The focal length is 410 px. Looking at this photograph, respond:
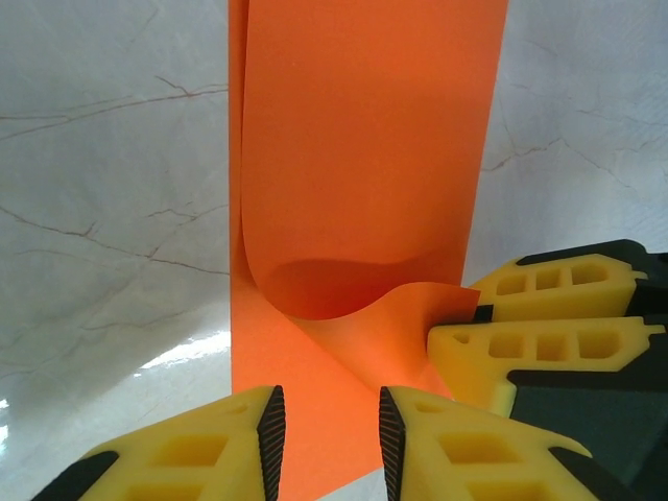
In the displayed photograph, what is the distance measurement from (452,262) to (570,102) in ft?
0.321

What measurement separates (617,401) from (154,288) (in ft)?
0.375

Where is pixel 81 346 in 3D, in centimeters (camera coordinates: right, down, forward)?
(-5.7, 2.2, 9.5)

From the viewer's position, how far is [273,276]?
12.0 cm

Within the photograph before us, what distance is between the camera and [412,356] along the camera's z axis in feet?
0.471

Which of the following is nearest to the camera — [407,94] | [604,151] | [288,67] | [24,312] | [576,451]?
[576,451]

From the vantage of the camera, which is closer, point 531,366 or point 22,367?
point 22,367

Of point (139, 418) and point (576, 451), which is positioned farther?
point (139, 418)

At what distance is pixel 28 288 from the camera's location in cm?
8.6

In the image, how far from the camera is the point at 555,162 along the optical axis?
191 mm

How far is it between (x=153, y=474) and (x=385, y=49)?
12.1 cm

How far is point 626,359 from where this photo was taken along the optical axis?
0.328 feet

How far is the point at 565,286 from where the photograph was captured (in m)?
0.131

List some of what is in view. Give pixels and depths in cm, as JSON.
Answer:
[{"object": "paper", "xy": [364, 157], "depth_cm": 12.8}]

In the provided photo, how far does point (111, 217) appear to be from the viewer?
9.2cm

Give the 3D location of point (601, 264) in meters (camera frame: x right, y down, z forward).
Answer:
(0.089, 0.004, 0.131)

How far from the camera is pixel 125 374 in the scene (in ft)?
0.334

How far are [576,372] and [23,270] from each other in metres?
0.131
